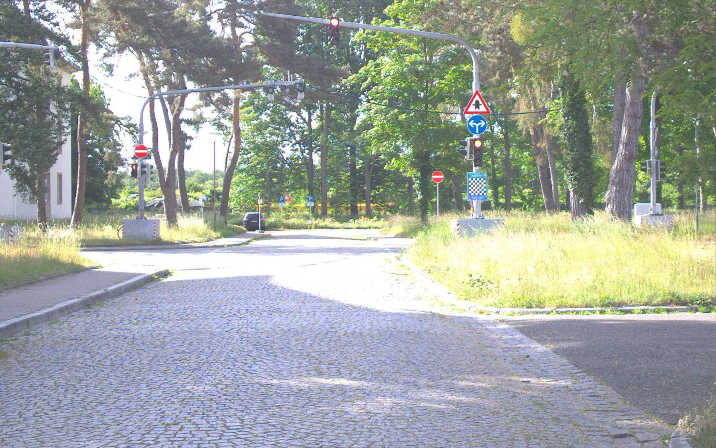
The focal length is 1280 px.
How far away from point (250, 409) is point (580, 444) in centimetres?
251

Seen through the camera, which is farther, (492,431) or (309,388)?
(309,388)

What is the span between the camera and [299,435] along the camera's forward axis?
8.55 meters

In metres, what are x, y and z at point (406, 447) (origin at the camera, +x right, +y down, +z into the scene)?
(0.32, 1.44, 8.17)

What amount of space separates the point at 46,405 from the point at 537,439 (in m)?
3.94

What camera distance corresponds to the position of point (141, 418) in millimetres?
9255

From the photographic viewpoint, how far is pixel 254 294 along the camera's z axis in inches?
869

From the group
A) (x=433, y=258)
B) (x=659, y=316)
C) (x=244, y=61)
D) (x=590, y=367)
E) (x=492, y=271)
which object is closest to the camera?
(x=590, y=367)

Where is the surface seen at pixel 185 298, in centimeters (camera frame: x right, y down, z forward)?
(-292, 135, 2196)

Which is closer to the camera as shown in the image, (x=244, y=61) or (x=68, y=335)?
(x=68, y=335)

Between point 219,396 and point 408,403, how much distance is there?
1.53 meters

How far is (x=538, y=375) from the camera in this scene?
12.2 metres

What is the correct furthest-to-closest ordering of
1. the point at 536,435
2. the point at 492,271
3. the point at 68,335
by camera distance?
the point at 492,271
the point at 68,335
the point at 536,435

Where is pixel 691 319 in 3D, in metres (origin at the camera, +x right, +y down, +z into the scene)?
(4.48, 1.33, 17.04)

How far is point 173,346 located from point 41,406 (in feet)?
14.2

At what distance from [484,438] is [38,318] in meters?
9.95

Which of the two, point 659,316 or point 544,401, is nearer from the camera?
point 544,401

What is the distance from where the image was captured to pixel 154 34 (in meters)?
57.8

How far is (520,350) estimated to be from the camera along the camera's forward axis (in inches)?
556

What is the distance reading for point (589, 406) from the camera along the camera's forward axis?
10308 millimetres

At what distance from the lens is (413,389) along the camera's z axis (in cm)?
1060

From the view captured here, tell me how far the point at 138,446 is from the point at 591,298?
11.8 meters

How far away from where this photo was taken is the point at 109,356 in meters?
13.2
